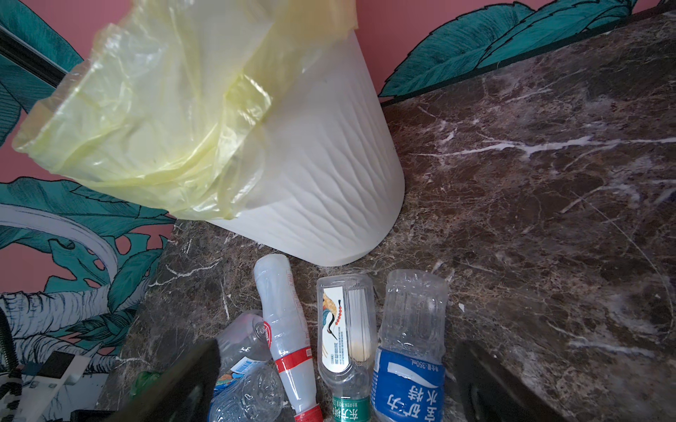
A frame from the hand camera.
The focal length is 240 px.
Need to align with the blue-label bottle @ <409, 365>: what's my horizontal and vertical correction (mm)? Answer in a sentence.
It needs 63 millimeters to the right and 110 millimeters down.
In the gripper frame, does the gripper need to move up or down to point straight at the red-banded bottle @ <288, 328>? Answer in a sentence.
In the gripper's own frame, pointing straight at the red-banded bottle @ <288, 328> requires the gripper to move down.
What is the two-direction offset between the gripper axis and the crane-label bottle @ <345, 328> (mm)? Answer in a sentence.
To line the gripper up with the crane-label bottle @ <345, 328> in its own frame, it should move 10 millimeters to the right and 118 millimeters down.
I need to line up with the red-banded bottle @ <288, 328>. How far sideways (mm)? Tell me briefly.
59 millimeters to the left, more or less.
